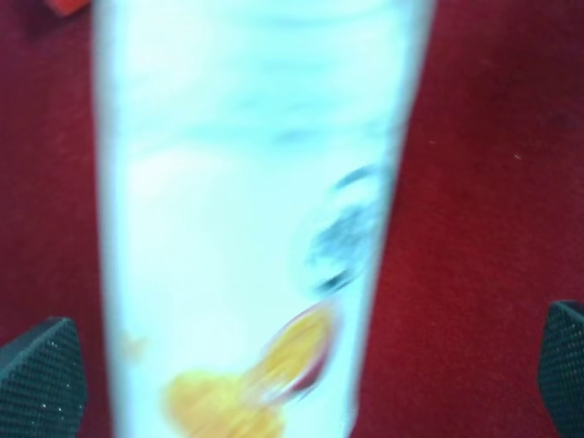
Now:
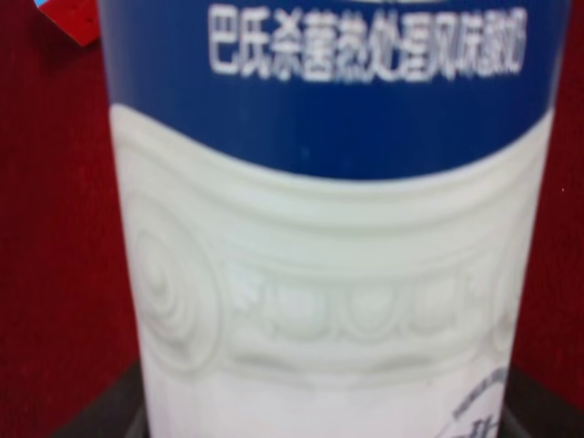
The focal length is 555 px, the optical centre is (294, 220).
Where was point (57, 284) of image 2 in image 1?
[33, 245]
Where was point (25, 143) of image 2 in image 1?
[0, 109]
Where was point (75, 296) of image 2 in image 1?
[50, 257]
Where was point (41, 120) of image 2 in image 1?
[16, 87]
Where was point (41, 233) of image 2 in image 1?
[17, 196]
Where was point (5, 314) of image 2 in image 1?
out of view
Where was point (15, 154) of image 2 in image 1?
out of view
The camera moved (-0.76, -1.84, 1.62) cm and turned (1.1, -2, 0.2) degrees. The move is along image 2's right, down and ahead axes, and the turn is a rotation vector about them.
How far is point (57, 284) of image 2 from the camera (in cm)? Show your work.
Match in image 1: (33, 245)
Lens distortion: small
Without the rotation = (33, 245) rotated by (-1.1, 2, -0.2) degrees = (56, 256)
Shift in y = 256 - 284 = -28 px
Pixels from centre = 256 - 220 = 36 px
Depth = (focal length * move down - pixels from centre * move ahead) / shift = (555 * (-1.84) - 36 * 1.62) / (-28) = (-1021.2 - 58.32) / (-28) = -1079.52 / (-28) = 38.6 cm
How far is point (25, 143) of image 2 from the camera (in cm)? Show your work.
Match in image 1: (0, 109)
Lens distortion: small
Without the rotation = (0, 109) rotated by (-1.1, 2, -0.2) degrees = (25, 123)
Shift in y = 123 - 143 = -20 px
Pixels from centre = 123 - 220 = -97 px
Depth = (focal length * move down - pixels from centre * move ahead) / shift = (555 * (-1.84) - (-97) * 1.62) / (-20) = (-1021.2 - (-157.14)) / (-20) = -864.06 / (-20) = 43.2 cm
